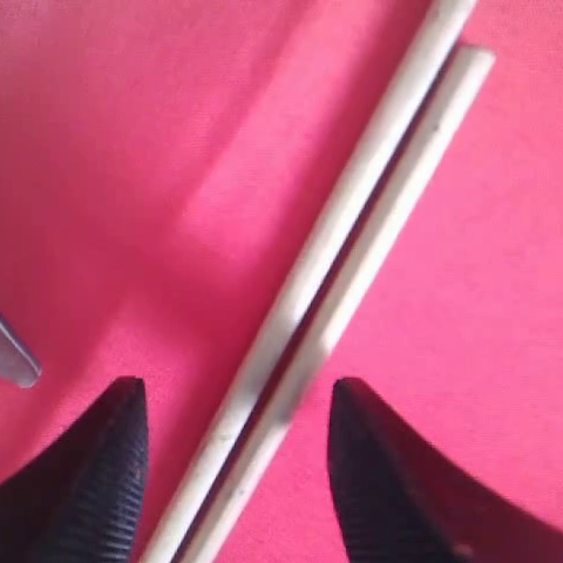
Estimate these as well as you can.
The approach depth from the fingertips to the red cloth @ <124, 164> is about 2.1 centimeters.
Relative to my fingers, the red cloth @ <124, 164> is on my left.
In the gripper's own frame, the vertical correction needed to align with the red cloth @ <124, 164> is 4.7 centimeters up.
